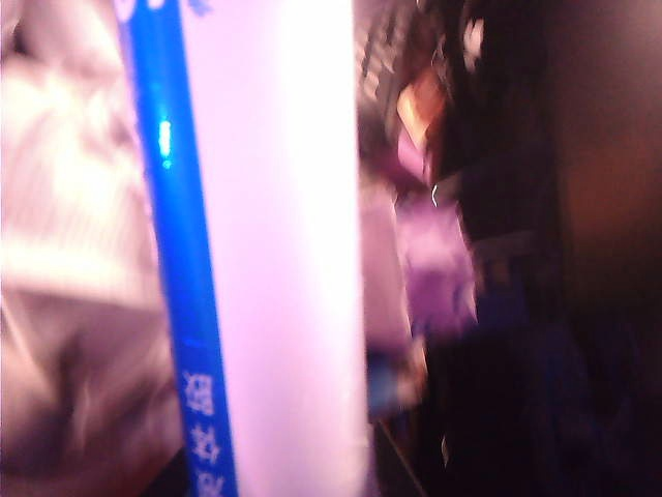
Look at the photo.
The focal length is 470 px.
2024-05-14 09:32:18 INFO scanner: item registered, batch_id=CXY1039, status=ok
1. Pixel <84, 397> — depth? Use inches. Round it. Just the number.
6
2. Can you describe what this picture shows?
A blurry close-up shows a white and blue object with Chinese characters on it, in front of a pale crumpled-looking area on the left and a dark, cluttered background on the right.
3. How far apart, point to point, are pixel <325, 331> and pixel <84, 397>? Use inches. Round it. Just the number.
5
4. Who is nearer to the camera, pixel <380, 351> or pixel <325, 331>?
pixel <325, 331>
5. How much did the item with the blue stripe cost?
I can't tell its price from the photo.
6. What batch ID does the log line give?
The batch ID is CXY1039.
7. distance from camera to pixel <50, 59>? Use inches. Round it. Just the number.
7
